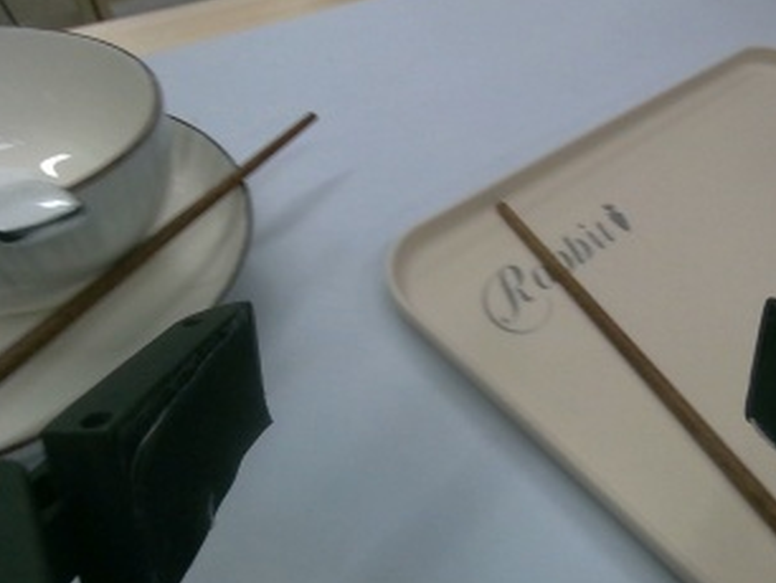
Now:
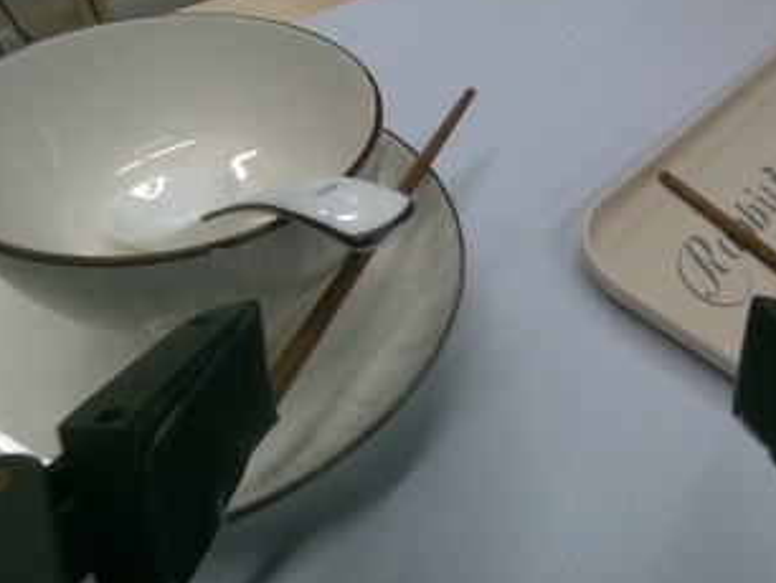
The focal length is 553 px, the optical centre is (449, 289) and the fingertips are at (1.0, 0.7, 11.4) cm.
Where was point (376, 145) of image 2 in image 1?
[149, 150]
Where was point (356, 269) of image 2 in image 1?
[124, 269]
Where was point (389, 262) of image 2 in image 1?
[198, 267]
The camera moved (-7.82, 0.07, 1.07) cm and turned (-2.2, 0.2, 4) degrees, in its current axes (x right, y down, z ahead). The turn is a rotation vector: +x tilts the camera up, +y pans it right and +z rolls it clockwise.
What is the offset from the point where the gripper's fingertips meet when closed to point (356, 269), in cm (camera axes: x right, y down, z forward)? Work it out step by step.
Same point in image 1: (124, 269)
Lens distortion: small
Without the rotation = (124, 269) rotated by (2.2, -0.2, -4) degrees = (120, 271)
Disparity in x = 120 - 356 = -236 px
Pixels from centre = 120 - 449 = -329 px
Depth = (focal length · move right - pixels from centre · move ahead) / disparity = (553 · (-7.82) - (-329) · 1.07) / (-236) = (-4324.46 - (-352.03)) / (-236) = -3972.43 / (-236) = 16.8 cm
Right of the camera = (x - centre x) · depth / focal length = (356 - 449) · 16.8 / 553 = -2.8 cm
Down from the camera = (y - centre y) · depth / focal length = (269 - 289) · 16.8 / 553 = -0.6 cm
Offset = (right, down, depth) - fingertips = (-2.8, -0.6, 16.8) - (1.0, 0.7, 11.4) = (-3.8, -1.3, 5.4) cm
Between the fingers? no
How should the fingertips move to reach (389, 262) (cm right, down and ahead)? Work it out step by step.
Same point in image 1: (198, 267)
Lens distortion: small
Without the rotation = (198, 267) rotated by (2.2, -0.2, -4) degrees = (194, 263)
Disparity in x = 194 - 389 = -195 px
Pixels from centre = 194 - 449 = -255 px
Depth = (focal length · move right - pixels from centre · move ahead) / disparity = (553 · (-7.82) - (-255) · 1.07) / (-195) = (-4324.46 - (-272.85)) / (-195) = -4051.61 / (-195) = 20.8 cm
Right of the camera = (x - centre x) · depth / focal length = (389 - 449) · 20.8 / 553 = -2.3 cm
Down from the camera = (y - centre y) · depth / focal length = (262 - 289) · 20.8 / 553 = -1.0 cm
Offset = (right, down, depth) - fingertips = (-2.3, -1.0, 20.8) - (1.0, 0.7, 11.4) = (-3.3, -1.7, 9.4) cm
Between the fingers? no
